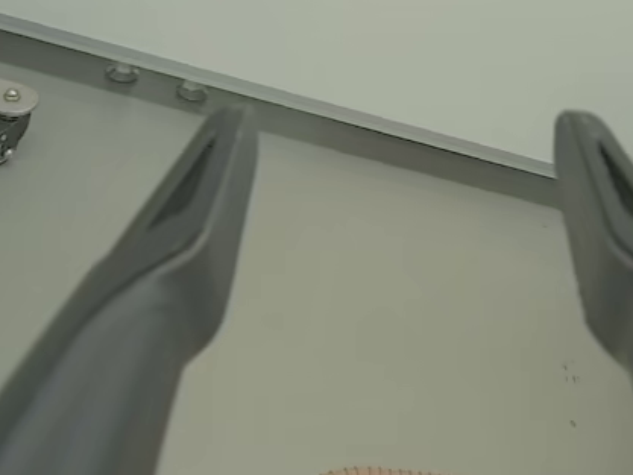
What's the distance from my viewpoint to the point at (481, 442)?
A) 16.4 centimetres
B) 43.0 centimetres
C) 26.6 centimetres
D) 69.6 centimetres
D

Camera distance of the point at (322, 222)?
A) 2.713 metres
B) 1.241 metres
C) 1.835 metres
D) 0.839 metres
D

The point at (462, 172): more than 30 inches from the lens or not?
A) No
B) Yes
B

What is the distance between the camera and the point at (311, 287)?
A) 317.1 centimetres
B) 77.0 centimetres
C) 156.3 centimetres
B

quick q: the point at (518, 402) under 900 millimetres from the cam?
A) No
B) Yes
B

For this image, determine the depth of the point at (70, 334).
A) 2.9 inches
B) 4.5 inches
A

